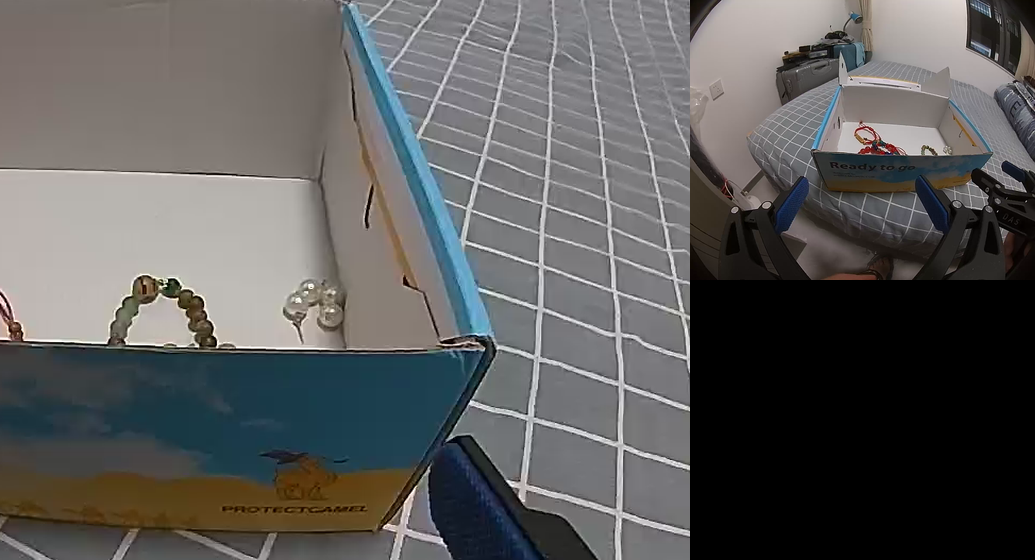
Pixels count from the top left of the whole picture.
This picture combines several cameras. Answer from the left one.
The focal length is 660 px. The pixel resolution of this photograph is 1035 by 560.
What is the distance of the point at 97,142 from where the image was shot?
1.179 ft

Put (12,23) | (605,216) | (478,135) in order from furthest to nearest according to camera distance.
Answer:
1. (478,135)
2. (605,216)
3. (12,23)

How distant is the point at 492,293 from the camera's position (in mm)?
357

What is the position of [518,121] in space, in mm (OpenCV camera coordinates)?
(153, -132, 537)

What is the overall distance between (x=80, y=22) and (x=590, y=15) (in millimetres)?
749

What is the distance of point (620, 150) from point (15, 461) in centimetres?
52.7

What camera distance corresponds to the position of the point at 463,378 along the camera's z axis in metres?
0.179

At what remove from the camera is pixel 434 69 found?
0.588 metres

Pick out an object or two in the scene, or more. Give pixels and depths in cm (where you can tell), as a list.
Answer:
- open cardboard box (48, 434): 17.5 cm
- green bead bracelet (166, 309)
- grey checked bed (687, 232): 45.6 cm

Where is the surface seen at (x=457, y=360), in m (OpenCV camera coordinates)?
(0.030, 0.021, 0.172)

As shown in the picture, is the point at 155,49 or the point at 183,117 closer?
the point at 155,49

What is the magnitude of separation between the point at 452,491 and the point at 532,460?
0.194m

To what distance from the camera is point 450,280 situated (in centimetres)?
19.1

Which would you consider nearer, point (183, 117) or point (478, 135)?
point (183, 117)

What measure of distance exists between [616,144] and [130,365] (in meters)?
0.513

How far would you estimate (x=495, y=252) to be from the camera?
386 mm

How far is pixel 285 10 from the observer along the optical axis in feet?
1.061

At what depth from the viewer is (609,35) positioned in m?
0.784
